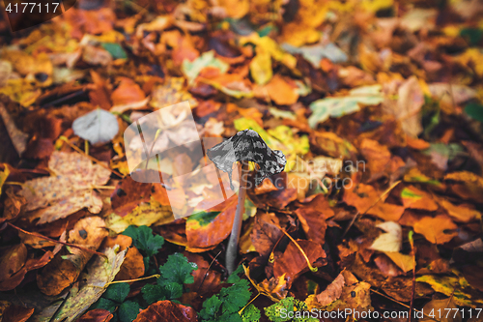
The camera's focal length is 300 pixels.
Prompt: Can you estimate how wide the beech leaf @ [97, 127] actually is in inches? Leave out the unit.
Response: 2.2

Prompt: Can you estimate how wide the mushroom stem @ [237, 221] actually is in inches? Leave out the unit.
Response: 0.3

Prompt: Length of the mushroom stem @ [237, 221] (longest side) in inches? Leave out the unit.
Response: 4.3

